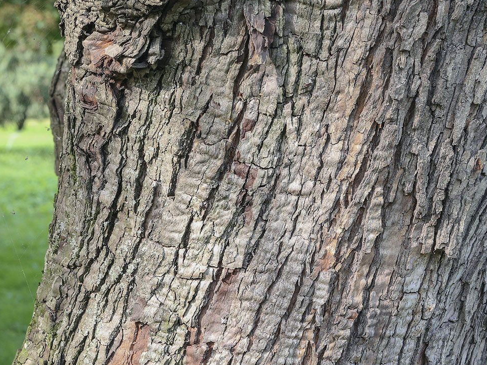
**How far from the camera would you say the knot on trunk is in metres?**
It's about 0.952 m away.

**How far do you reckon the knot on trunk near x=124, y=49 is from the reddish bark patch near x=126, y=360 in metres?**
Around 0.383 m.

